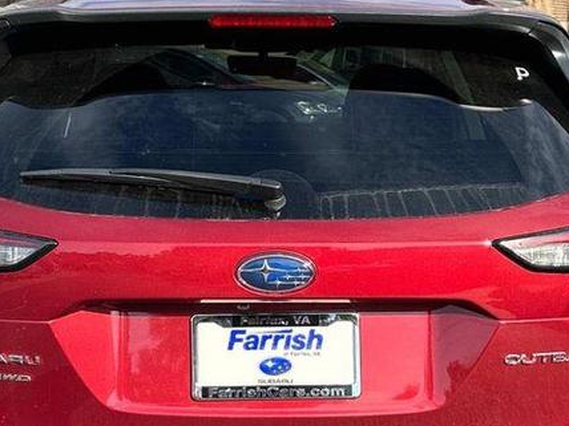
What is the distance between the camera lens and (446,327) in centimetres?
272

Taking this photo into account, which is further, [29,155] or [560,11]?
[560,11]

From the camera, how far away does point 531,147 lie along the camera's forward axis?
2.90 m

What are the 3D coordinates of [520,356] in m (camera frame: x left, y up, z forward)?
(-0.50, -0.30, 2.72)

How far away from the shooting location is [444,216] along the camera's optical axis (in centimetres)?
273

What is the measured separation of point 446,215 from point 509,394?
404 mm

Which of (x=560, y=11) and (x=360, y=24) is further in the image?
(x=560, y=11)

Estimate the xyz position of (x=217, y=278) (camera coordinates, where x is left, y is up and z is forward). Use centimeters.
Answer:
(14, -13, 265)

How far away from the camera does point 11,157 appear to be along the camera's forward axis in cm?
288

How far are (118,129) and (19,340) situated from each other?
1.74 feet

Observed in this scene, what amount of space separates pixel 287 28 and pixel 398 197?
52 cm

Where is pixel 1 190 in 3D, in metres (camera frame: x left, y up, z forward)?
(0.61, 0.05, 2.81)

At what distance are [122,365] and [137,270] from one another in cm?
22

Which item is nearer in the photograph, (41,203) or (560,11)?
(41,203)

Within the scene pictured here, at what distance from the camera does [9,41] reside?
3055 millimetres

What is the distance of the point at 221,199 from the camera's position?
2.76 metres

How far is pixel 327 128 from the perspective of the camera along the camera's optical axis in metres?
2.90

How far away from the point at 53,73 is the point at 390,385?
1068mm

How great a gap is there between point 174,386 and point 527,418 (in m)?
0.75

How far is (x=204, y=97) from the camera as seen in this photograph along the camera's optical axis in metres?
2.97

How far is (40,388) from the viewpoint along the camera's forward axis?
272cm
